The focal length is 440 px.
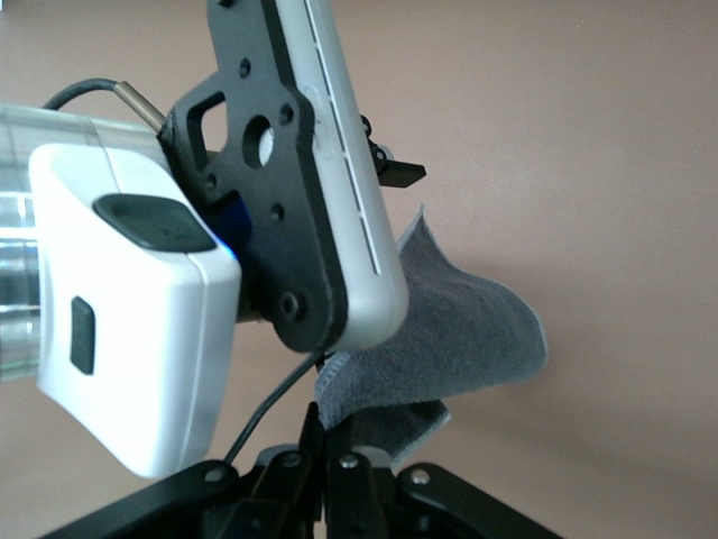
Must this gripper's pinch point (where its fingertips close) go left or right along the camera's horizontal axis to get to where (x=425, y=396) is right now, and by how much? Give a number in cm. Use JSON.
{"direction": "right", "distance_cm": 3.7}

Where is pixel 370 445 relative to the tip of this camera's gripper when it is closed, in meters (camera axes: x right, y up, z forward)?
(0.014, -0.011, 0.012)

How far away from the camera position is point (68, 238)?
105mm

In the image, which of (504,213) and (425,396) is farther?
(504,213)

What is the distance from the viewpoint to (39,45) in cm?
88.2

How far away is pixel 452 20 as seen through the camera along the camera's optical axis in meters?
0.540

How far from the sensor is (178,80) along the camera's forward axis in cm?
72.7

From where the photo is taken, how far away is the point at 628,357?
466mm

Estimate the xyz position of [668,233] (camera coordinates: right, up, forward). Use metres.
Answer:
(0.321, 0.040, 0.451)

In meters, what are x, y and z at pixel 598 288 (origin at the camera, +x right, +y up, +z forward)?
(0.262, -0.019, 0.478)

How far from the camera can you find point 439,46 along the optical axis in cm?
54.7

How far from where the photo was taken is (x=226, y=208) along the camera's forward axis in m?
0.131

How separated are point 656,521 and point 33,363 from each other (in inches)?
22.78

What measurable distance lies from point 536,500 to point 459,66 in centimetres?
53.0

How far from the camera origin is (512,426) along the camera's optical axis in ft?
1.690

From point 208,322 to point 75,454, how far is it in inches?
38.30

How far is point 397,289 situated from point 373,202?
0.074 feet

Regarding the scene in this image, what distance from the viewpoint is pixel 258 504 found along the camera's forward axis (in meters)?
0.093

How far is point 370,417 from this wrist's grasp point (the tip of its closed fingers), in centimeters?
2.0

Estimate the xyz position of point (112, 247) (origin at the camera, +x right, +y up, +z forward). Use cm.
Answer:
(-5.7, 0.5, 9.9)

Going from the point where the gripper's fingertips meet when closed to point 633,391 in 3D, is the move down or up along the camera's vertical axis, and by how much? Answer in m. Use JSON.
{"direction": "down", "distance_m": 0.070}

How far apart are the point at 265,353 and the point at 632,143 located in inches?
21.51

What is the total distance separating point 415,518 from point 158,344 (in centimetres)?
7.4

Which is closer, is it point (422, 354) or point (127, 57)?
point (422, 354)

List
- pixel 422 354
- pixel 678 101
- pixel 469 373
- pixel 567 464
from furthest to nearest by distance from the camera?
pixel 567 464 → pixel 678 101 → pixel 469 373 → pixel 422 354

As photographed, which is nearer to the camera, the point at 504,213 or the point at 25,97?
the point at 504,213

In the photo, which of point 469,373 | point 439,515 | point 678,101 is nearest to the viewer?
point 439,515
